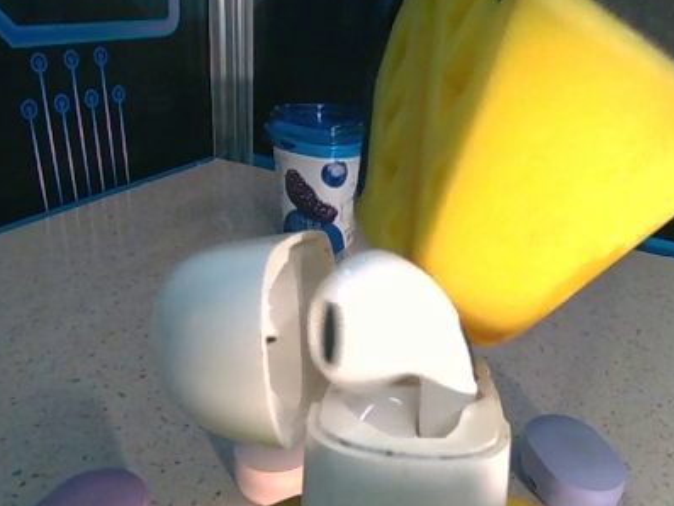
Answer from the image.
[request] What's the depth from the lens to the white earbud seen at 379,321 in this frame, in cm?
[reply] ~6.2 centimetres
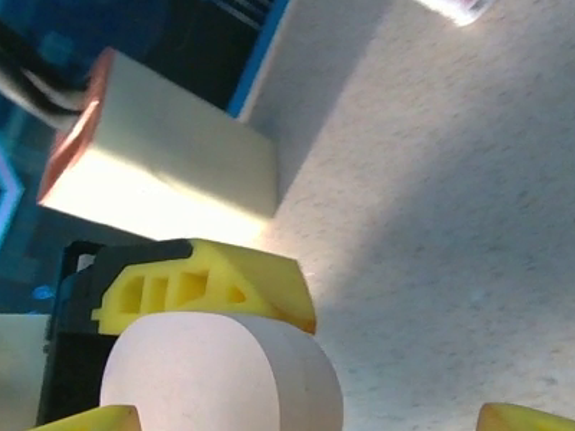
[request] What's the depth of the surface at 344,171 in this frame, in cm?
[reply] ~51.8 centimetres
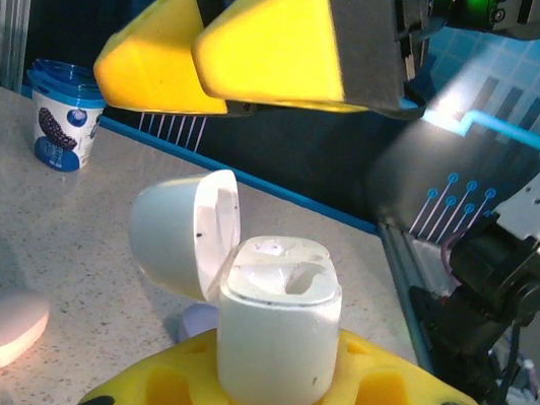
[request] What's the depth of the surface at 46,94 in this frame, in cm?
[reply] ~43.6 centimetres
